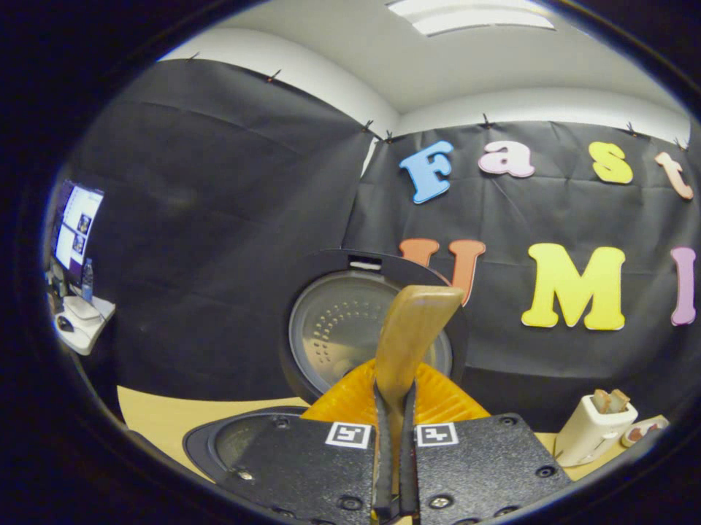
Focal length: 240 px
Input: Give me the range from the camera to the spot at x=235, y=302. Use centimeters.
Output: 74.6 cm
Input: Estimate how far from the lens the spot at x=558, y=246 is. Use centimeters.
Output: 52.3 cm
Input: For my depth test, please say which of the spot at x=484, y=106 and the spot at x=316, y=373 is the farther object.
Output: The spot at x=484, y=106
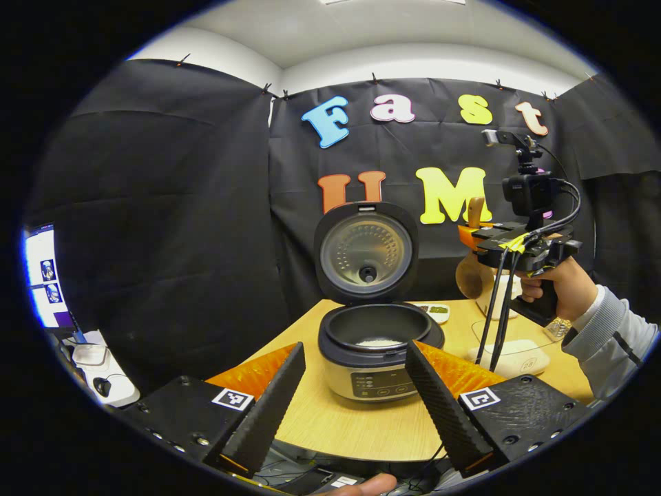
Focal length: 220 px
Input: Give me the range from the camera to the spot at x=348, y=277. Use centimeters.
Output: 48.0 cm
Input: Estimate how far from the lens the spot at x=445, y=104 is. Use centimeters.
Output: 80.8 cm
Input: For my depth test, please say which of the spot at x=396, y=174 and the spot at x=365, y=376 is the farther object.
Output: The spot at x=396, y=174
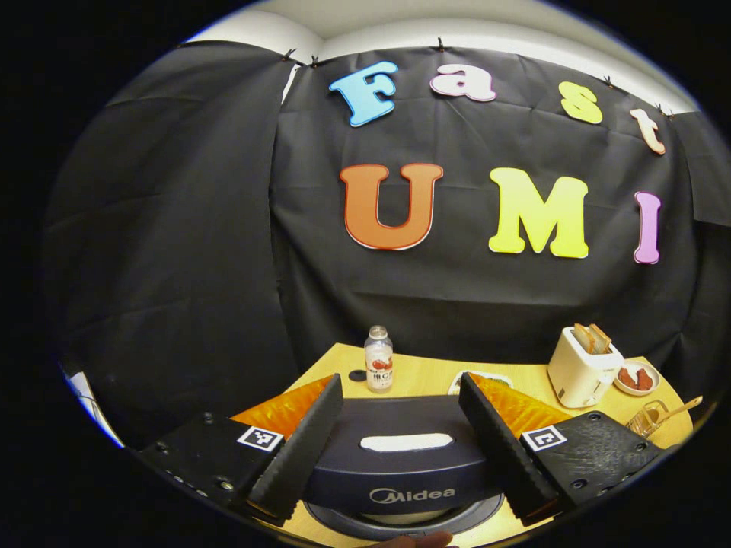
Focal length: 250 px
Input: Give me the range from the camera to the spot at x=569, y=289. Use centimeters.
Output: 57.6 cm
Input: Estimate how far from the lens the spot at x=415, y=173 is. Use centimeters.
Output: 67.0 cm
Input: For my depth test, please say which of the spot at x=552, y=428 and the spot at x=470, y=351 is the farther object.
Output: The spot at x=470, y=351
